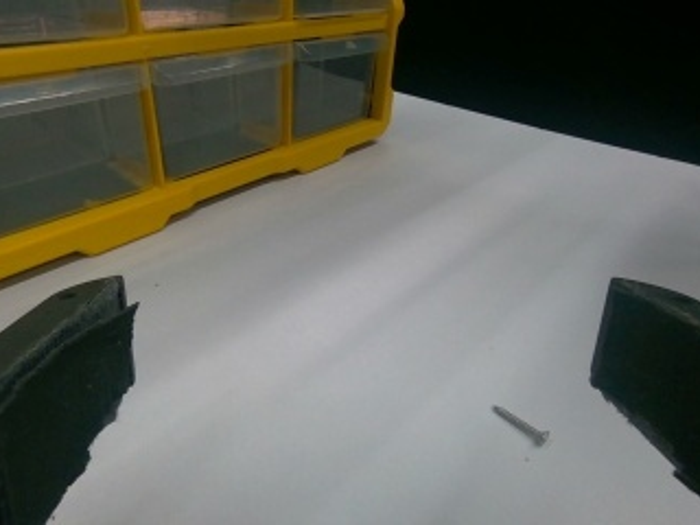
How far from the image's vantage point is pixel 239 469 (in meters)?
0.182

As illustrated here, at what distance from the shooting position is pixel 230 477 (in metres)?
0.179

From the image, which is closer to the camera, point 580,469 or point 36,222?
point 580,469

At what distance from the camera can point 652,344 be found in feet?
0.246

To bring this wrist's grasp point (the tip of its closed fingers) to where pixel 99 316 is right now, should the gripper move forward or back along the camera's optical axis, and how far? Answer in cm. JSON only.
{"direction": "back", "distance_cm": 4.4}

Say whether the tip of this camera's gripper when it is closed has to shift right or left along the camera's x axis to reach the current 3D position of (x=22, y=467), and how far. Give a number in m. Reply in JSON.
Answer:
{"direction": "left", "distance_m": 0.040}

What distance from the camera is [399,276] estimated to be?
0.299m

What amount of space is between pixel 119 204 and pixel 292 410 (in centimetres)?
18.3

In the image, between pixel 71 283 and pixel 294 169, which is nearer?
pixel 71 283

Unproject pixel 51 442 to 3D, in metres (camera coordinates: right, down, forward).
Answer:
(-0.038, 0.023, 0.057)

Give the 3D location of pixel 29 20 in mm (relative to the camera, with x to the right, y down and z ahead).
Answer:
(-158, -119, 222)

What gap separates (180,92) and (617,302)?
0.294 meters

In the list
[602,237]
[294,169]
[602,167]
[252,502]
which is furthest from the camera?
[602,167]

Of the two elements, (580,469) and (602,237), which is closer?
(580,469)

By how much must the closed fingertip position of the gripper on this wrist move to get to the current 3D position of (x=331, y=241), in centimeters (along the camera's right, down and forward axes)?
(-1.6, -2.2, 21.2)

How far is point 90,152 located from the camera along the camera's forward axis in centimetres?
27.4

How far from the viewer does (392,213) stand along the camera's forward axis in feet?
1.205

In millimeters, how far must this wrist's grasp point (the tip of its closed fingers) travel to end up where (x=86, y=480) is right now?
138

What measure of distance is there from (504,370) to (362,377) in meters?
0.072

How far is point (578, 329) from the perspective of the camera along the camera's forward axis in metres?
0.273

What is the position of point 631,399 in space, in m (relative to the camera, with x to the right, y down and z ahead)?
(0.045, 0.022, 0.079)

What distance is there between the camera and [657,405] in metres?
0.075

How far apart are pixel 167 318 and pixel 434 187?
254mm

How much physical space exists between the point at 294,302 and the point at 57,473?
211 mm

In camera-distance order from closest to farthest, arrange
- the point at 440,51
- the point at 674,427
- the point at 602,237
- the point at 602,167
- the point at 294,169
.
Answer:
the point at 674,427 < the point at 602,237 < the point at 294,169 < the point at 602,167 < the point at 440,51

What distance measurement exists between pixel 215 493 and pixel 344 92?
0.359m

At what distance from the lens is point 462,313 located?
275 mm
